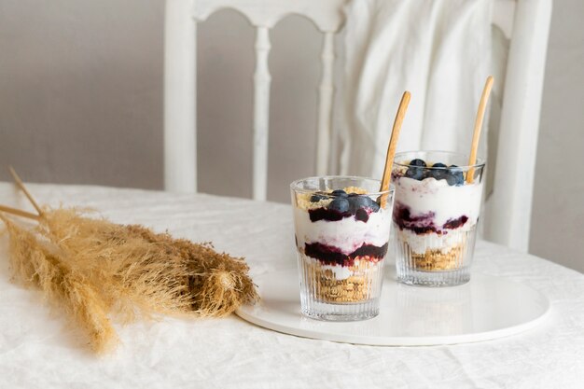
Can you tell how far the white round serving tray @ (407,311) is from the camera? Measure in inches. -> 43.2 in.
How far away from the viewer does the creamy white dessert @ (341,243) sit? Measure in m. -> 1.069 m.
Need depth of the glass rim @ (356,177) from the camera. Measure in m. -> 1.136 m.
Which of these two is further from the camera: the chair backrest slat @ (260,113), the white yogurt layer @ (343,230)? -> The chair backrest slat.
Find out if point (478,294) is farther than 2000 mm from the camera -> No.
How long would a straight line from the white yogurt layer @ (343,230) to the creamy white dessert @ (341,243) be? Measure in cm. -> 1.1 cm.
